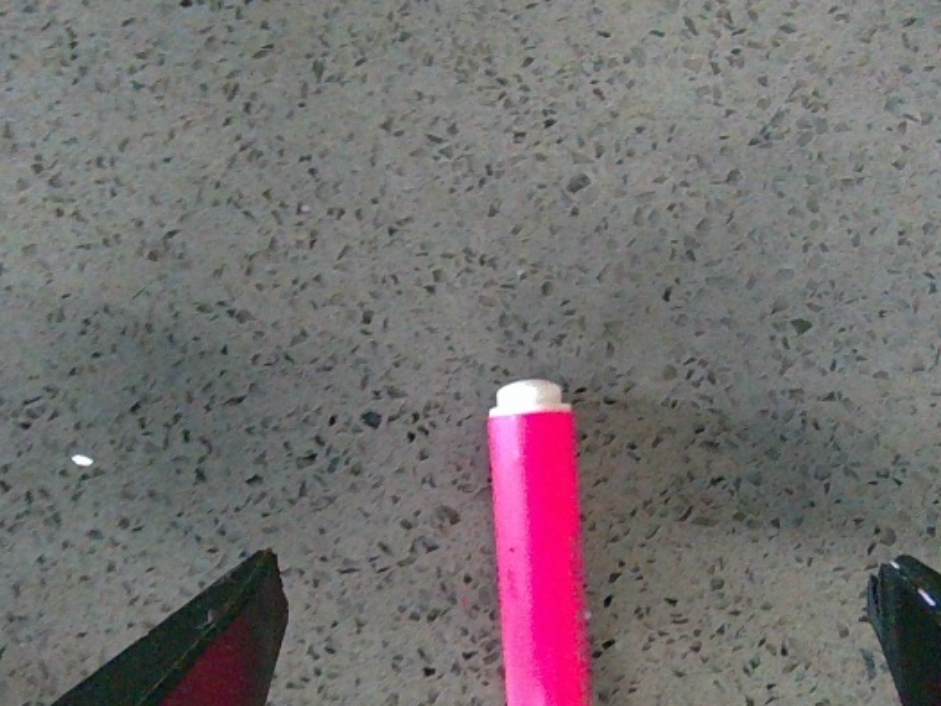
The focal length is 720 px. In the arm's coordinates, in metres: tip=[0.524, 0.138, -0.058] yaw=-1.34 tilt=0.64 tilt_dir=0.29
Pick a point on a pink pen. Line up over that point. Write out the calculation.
Pink pen: pixel (533, 423)
Where the gripper would land: (558, 561)
Error right in the picture ≈ -0.005 m
Error up in the picture ≈ 0.024 m
Picture right, in the arm's axes = (cos(yaw), sin(yaw)) = (cos(-1.34), sin(-1.34)) = (0.229, -0.973)
Picture up, in the arm's axes = (-sin(yaw), cos(yaw)) = (0.973, 0.229)
Move = error right × picture right + error up × picture up = -0.005 × (0.229, -0.973) + 0.024 × (0.973, 0.229) = (0.022, 0.010) m
New position = tip + move = (0.524, 0.138) + (0.022, 0.010) = (0.546, 0.148) m
Length of the move = √(0.022² + 0.010²) = 0.024 m
Lined up before moving (within 0.02 m)? 0.024 ≥ 0.02, so no
